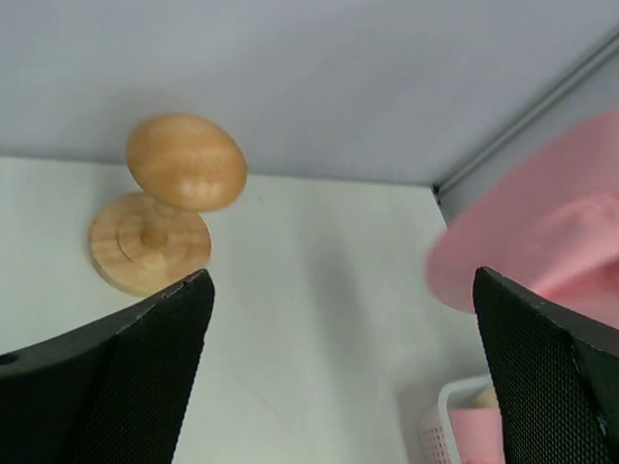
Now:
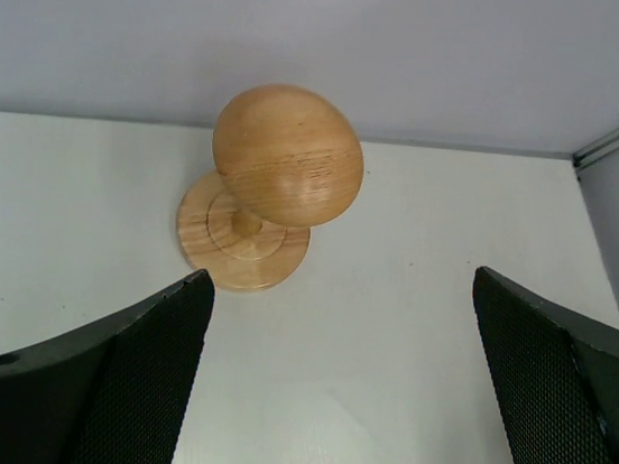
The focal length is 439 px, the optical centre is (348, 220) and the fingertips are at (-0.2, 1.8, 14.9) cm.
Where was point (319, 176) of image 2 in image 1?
[211, 173]
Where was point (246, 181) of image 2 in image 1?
[155, 177]
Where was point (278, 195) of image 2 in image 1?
[179, 188]
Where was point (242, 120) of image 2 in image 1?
[148, 136]
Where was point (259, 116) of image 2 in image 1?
[161, 132]
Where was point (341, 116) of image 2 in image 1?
[226, 133]
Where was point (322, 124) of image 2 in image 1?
[211, 137]
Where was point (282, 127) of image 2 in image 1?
[180, 139]
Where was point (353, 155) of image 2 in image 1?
[237, 160]
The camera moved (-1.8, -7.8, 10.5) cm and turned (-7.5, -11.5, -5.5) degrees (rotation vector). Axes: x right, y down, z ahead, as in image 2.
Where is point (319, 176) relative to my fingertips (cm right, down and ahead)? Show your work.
Match in image 1: (211, 173)
Lens distortion: small
Corrected for the turn = (211, 173) rotated by (7.5, 11.5, 5.5) degrees = (309, 108)
Disparity in y = 108 - 176 = -68 px
Pixels from centre = 108 - 220 = -112 px
Depth = (focal length * move down - pixels from centre * move ahead) / disparity = (439 * (-7.8) - (-112) * 10.5) / (-68) = (-3424.2 - (-1176)) / (-68) = -2248.2 / (-68) = 33.1 cm
Right of the camera = (x - centre x) * depth / focal length = (319 - 348) * 33.1 / 439 = -2.2 cm
Down from the camera = (y - centre y) * depth / focal length = (176 - 220) * 33.1 / 439 = -3.3 cm
Offset = (right, down, depth) - fingertips = (-2.2, -3.3, 33.1) - (-0.2, 1.8, 14.9) = (-2.0, -5.1, 18.2) cm
Is that point where the fingertips would close? no
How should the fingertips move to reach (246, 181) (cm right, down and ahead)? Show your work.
Match in image 1: (155, 177)
Lens distortion: small
Corrected for the turn = (155, 177) rotated by (7.5, 11.5, 5.5) degrees = (257, 109)
Disparity in y = 109 - 181 = -72 px
Pixels from centre = 109 - 220 = -111 px
Depth = (focal length * move down - pixels from centre * move ahead) / disparity = (439 * (-7.8) - (-111) * 10.5) / (-72) = (-3424.2 - (-1165.5)) / (-72) = -2258.7 / (-72) = 31.4 cm
Right of the camera = (x - centre x) * depth / focal length = (246 - 348) * 31.4 / 439 = -7.3 cm
Down from the camera = (y - centre y) * depth / focal length = (181 - 220) * 31.4 / 439 = -2.8 cm
Offset = (right, down, depth) - fingertips = (-7.3, -2.8, 31.4) - (-0.2, 1.8, 14.9) = (-7.1, -4.6, 16.5) cm
Is that point where the fingertips would close? no
